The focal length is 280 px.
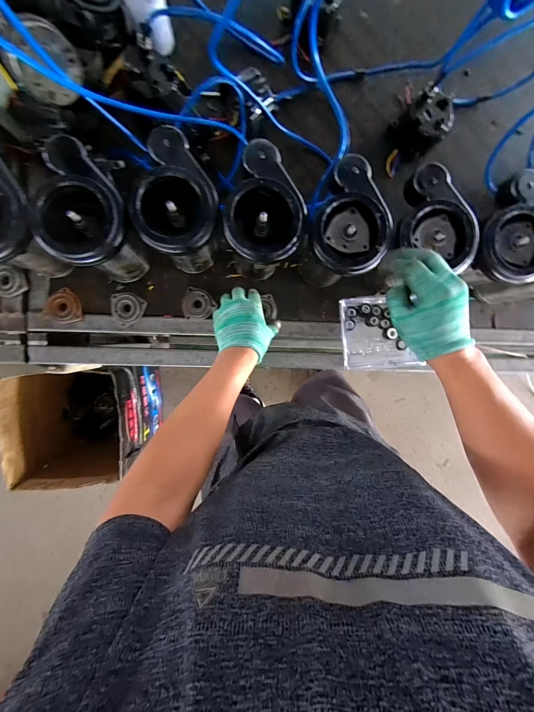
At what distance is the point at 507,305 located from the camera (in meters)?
0.60

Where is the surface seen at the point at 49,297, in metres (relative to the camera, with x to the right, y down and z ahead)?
(-0.431, -0.116, 0.548)

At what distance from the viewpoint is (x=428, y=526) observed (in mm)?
226

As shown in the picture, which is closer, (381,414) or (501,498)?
(501,498)

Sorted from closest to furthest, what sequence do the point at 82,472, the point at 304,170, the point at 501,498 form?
the point at 501,498
the point at 304,170
the point at 82,472

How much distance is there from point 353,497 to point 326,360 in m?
0.35

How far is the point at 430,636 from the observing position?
0.16 m

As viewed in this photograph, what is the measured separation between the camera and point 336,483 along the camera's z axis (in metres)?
0.30

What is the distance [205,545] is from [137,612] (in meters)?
0.06

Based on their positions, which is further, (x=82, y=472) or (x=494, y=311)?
(x=82, y=472)

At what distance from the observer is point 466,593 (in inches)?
7.05

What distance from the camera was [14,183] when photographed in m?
0.38

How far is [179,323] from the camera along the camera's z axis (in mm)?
565

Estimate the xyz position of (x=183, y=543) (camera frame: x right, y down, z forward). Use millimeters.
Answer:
(-77, 172, 255)

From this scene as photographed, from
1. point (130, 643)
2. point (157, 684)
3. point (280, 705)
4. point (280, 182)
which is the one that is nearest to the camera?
point (280, 705)

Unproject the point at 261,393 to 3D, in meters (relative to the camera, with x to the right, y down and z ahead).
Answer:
(-0.028, 0.187, 1.362)

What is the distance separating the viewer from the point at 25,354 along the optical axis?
21.87 inches

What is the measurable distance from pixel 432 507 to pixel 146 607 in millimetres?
246

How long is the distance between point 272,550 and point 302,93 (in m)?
0.76

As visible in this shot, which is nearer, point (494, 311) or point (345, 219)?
point (345, 219)

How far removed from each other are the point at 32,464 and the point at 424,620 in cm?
124.8

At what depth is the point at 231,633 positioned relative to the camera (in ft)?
0.55

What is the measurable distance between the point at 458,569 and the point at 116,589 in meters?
0.26
